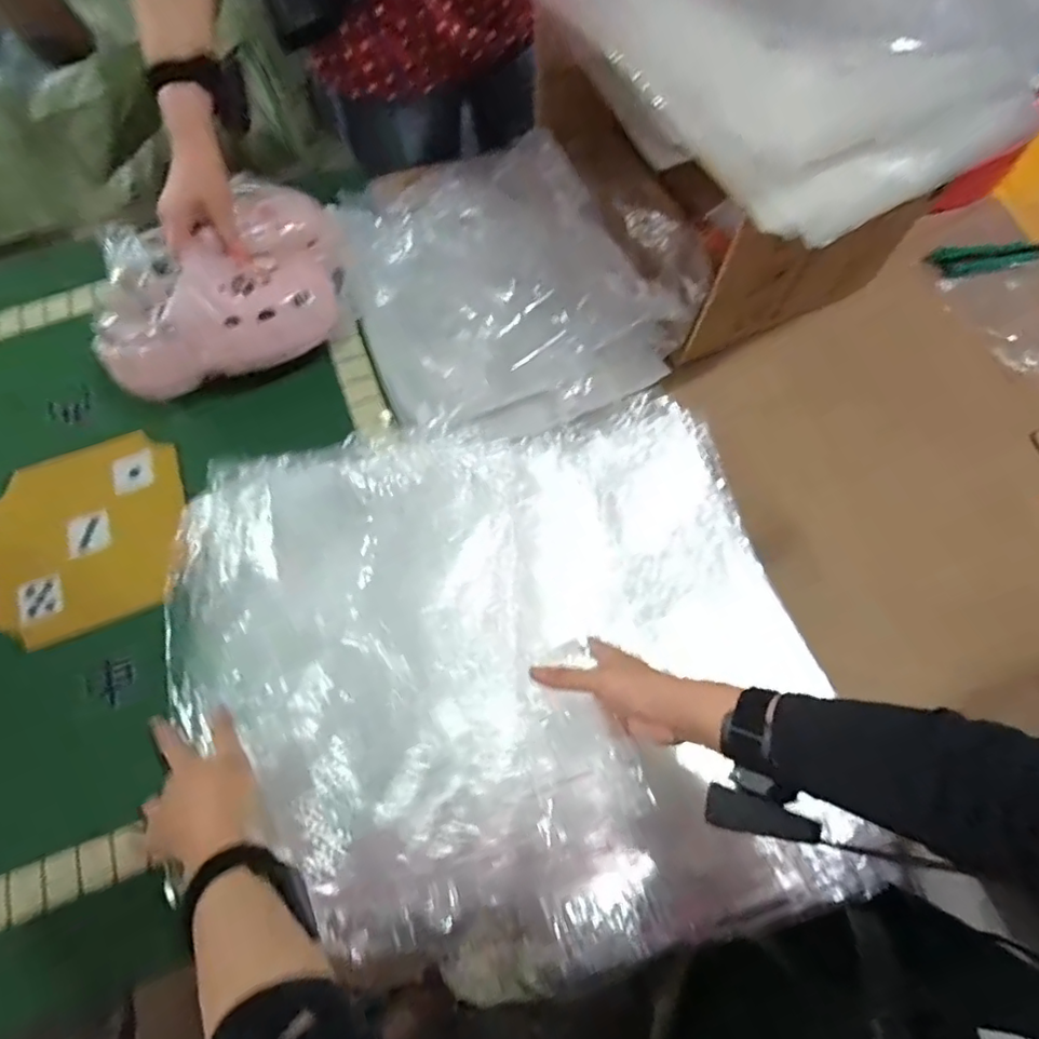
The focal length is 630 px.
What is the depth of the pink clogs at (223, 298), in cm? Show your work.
Edges: (96, 312), (342, 312)
True size ≈ 27.5 cm
Size in the image = 342 - 96 = 246 px
Distance from the camera = focal length * true size / size in the image = 630 * 27.5 / 246 = 70.4 cm
